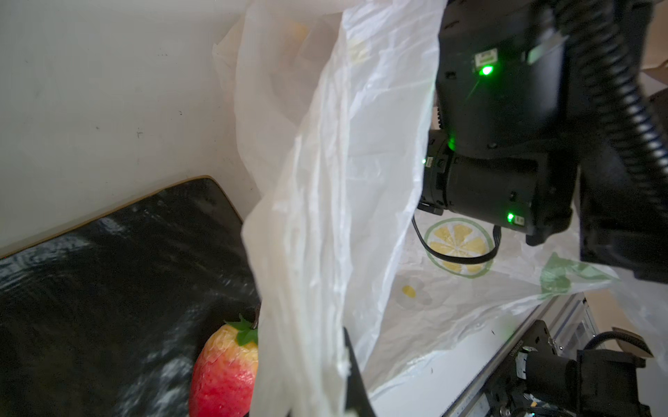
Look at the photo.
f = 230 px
Where along the depth axis is the spot at [118, 302], counting from the camera?
[A] 0.174 metres [B] 0.084 metres
[A] 0.174 metres
Of the two, the spot at [120, 33] and the spot at [514, 338], which one is farther back?
[A] the spot at [514, 338] [B] the spot at [120, 33]
[A] the spot at [514, 338]
what is distance of the spot at [154, 244] to the camera
[A] 0.402 metres [B] 0.042 metres [C] 0.189 metres [D] 0.089 metres
[C] 0.189 metres
Any idea how far the spot at [120, 33] is from the spot at [514, 338]?
[A] 0.971 metres [B] 1.458 metres [C] 0.646 metres
[C] 0.646 metres
